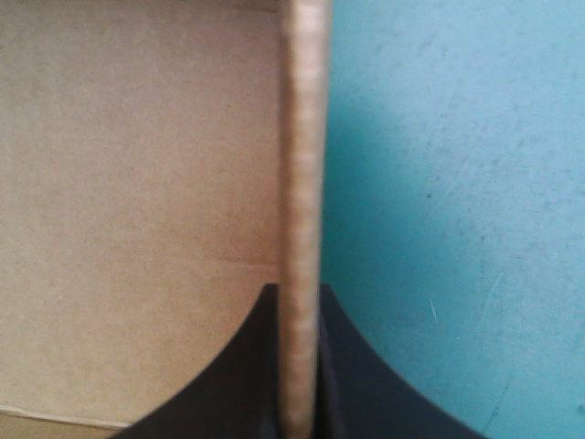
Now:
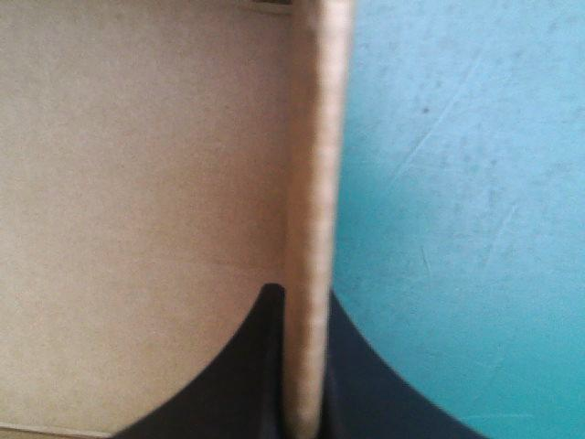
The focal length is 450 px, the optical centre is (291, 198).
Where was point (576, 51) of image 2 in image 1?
[542, 161]
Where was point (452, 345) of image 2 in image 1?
[454, 386]
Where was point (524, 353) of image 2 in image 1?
[517, 402]
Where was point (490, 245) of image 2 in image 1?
[484, 304]
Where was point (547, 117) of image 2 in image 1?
[523, 207]
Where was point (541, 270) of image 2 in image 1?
[527, 329]
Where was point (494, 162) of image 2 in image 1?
[483, 238]
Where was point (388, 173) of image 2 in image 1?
[404, 240]
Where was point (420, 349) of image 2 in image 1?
[429, 387]
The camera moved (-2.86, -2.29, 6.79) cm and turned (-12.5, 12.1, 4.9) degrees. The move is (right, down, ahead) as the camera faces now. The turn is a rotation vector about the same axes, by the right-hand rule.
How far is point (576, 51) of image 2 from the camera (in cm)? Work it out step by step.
In image 1: (542, 161)
Lens distortion: small
With the camera's turn undone = (542, 161) rotated by (12.5, -12.1, -4.9) degrees = (429, 50)
Shift in x = 429 - 576 = -147 px
Pixels from centre = 429 - 291 = 138 px
Depth = (focal length * move right - pixels from centre * move ahead) / shift = (450 * (-2.86) - 138 * 6.79) / (-147) = (-1287 - 937.02) / (-147) = -2224.02 / (-147) = 15.1 cm
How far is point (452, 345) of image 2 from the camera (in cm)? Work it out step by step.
In image 1: (454, 386)
Lens distortion: small
With the camera's turn undone = (454, 386) rotated by (12.5, -12.1, -4.9) degrees = (356, 263)
Shift in x = 356 - 452 = -96 px
Pixels from centre = 356 - 291 = 65 px
Depth = (focal length * move right - pixels from centre * move ahead) / shift = (450 * (-2.86) - 65 * 6.79) / (-96) = (-1287 - 441.35) / (-96) = -1728.35 / (-96) = 18.0 cm
